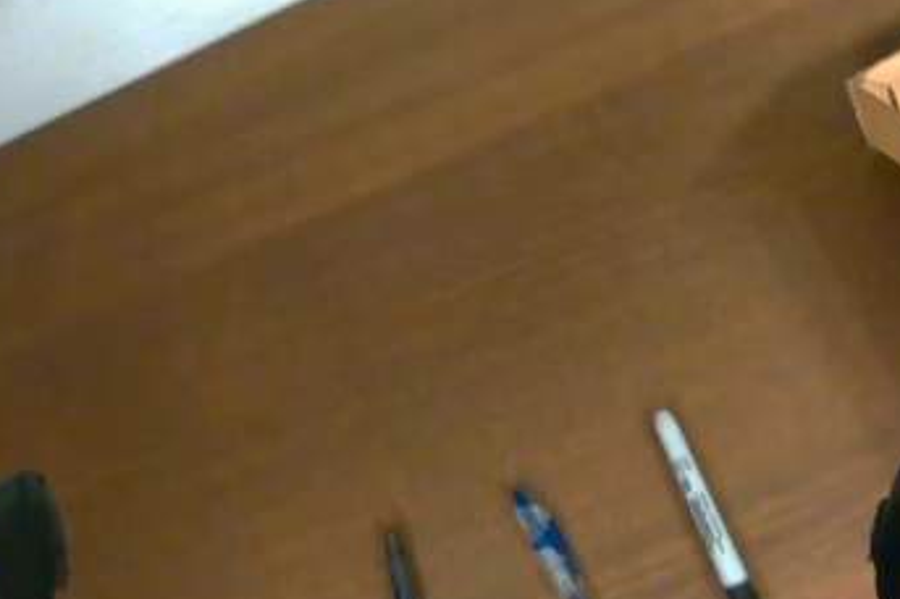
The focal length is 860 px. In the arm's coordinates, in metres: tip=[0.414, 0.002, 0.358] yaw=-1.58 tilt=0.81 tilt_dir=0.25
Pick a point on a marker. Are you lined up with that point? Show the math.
Marker: at (712, 526)
Where the gripper would land if it went straight down: (656, 497)
Error right in the image: about 0.027 m
Error up in the image: about -0.014 m
Image right, in the arm's axes = (cos(yaw), sin(yaw)) = (cos(-1.58), sin(-1.58)) = (-0.009, -1.000)
Image up, in the arm's axes = (-sin(yaw), cos(yaw)) = (1.000, -0.009)
Move = error right * image right + error up * image up = 0.027 * (-0.009, -1.000) + (-0.014) * (1.000, -0.009) = (-0.014, -0.027) m
Goal = tip + move = (0.414, 0.002) + (-0.014, -0.027) = (0.400, -0.025) m
Distance to move = sqrt((-0.014)^2 + (-0.027)^2) = 0.030 m
Lined up (within 0.02 m)? 0.030 >= 0.02, so no
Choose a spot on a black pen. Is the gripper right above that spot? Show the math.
Black pen: at (402, 571)
Where the gripper would land if it went straight down: (656, 497)
Error right in the image: about -0.132 m
Error up in the image: about -0.038 m
Image right, in the arm's axes = (cos(yaw), sin(yaw)) = (cos(-1.58), sin(-1.58)) = (-0.009, -1.000)
Image up, in the arm's axes = (-sin(yaw), cos(yaw)) = (1.000, -0.009)
Move = error right * image right + error up * image up = -0.132 * (-0.009, -1.000) + (-0.038) * (1.000, -0.009) = (-0.037, 0.132) m
Goal = tip + move = (0.414, 0.002) + (-0.037, 0.132) = (0.377, 0.134) m
Distance to move = sqrt((-0.037)^2 + 0.132^2) = 0.137 m
Lined up (within 0.02 m)? 0.137 >= 0.02, so no
